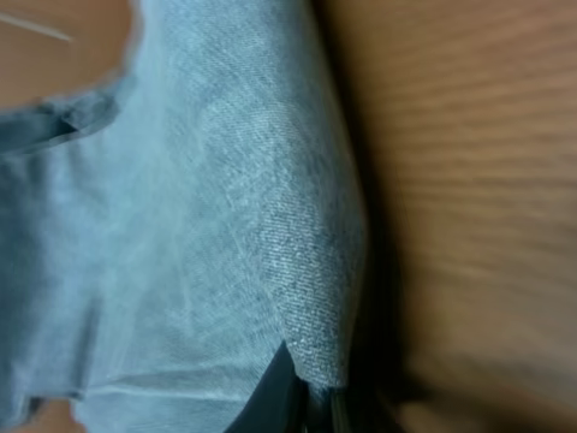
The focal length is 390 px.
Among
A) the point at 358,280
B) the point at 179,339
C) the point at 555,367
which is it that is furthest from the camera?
the point at 179,339

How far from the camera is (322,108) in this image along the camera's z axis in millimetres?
104

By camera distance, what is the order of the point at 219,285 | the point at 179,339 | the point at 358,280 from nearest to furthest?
the point at 358,280 → the point at 219,285 → the point at 179,339

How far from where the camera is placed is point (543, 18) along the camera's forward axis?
0.238 feet

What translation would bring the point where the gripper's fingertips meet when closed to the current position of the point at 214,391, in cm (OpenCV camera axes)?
(-3.2, 2.6, 4.1)

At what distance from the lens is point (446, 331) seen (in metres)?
0.081

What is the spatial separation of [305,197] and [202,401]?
0.306 ft

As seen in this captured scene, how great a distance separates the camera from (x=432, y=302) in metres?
0.084

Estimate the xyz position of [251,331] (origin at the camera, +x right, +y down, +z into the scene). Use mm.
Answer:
(-11, 35, 122)

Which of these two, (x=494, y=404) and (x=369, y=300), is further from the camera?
(x=369, y=300)

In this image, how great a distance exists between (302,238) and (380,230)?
21 millimetres

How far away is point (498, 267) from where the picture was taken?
7.4 centimetres

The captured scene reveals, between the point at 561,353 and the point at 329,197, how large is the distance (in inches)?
2.15

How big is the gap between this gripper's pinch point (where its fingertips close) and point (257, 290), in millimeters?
32

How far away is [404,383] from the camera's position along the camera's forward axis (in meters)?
0.087

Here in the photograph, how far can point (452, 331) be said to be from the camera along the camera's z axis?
80 mm

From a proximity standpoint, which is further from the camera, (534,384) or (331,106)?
(331,106)

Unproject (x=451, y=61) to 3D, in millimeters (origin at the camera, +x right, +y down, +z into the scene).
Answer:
(38, -36, 87)

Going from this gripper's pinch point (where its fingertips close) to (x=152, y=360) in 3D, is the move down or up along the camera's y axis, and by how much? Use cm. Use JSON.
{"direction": "down", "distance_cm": 2.9}

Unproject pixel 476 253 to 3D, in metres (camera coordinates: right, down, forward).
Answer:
(0.039, 0.008, 0.078)

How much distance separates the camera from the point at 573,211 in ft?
0.213

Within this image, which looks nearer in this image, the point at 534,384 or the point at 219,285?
the point at 534,384

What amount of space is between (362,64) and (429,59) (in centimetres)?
2.2

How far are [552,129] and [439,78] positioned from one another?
0.096 ft

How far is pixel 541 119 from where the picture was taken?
0.232ft

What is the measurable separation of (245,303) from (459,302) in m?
0.068

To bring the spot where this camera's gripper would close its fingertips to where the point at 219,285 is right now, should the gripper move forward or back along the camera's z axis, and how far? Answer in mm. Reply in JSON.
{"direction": "forward", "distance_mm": 42}
